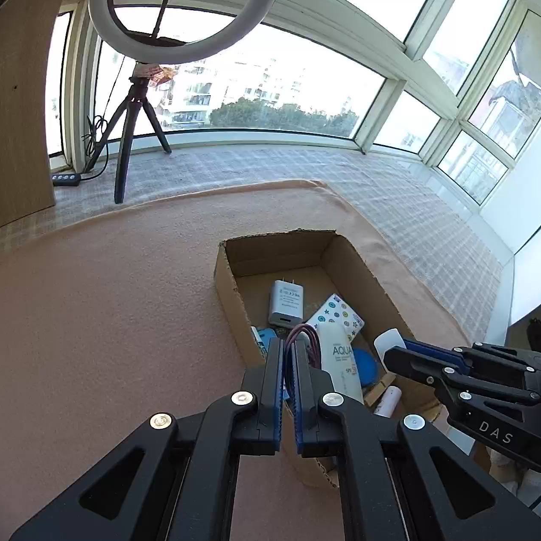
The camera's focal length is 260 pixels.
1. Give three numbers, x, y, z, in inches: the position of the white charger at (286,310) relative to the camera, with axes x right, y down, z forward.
(0.0, 1.4, 10.9)
